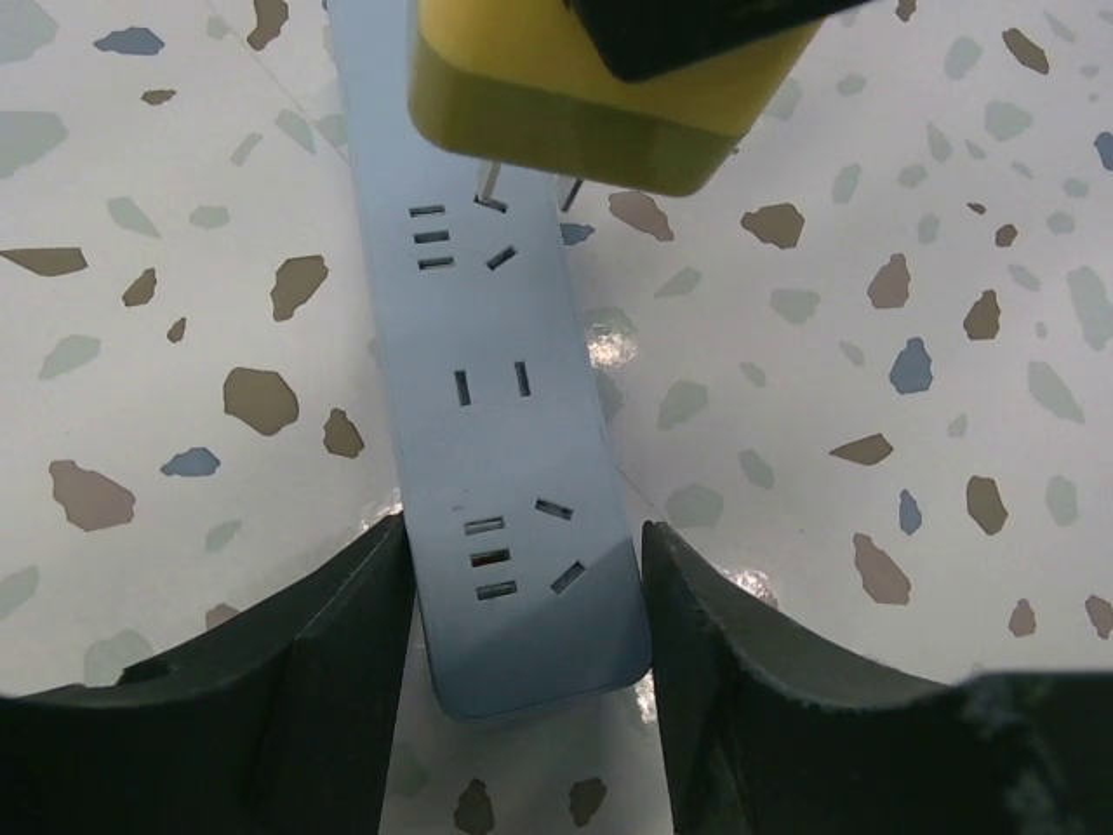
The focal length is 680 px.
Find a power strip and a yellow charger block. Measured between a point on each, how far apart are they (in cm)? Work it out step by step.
Power strip: pixel (534, 621), depth ≈ 13.0 cm
Yellow charger block: pixel (512, 86), depth ≈ 7.1 cm
Gap in the image plane ≈ 7.4 cm
Depth gap = 13.0 − 7.1 = 5.9 cm
Distance = √(gap in the image plane² + depth gap²) = √(7.4² + 5.9²) = 9.5 cm
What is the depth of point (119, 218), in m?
0.164
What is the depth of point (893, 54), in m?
0.223
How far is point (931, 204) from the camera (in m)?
0.209
